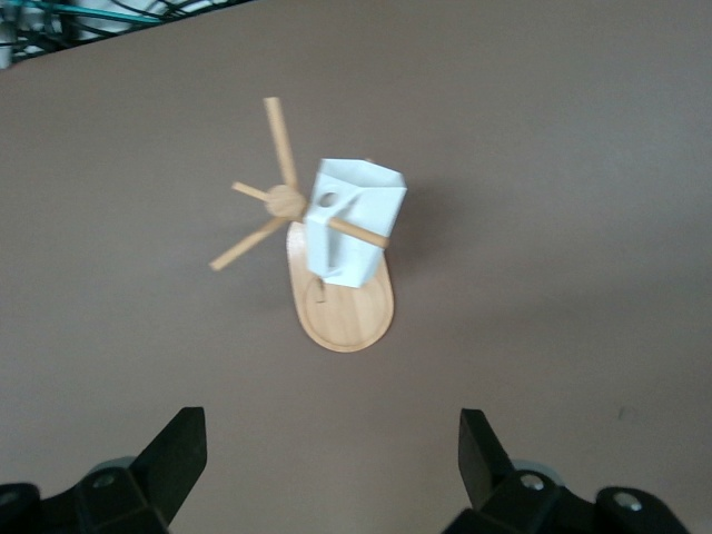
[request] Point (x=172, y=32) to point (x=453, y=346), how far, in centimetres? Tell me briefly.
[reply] Somewhere around 56.9 cm.
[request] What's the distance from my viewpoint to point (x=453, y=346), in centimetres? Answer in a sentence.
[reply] It's roughly 59.4 cm from the lens.
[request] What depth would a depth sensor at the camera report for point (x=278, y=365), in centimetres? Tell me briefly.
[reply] Approximately 61.0 cm.
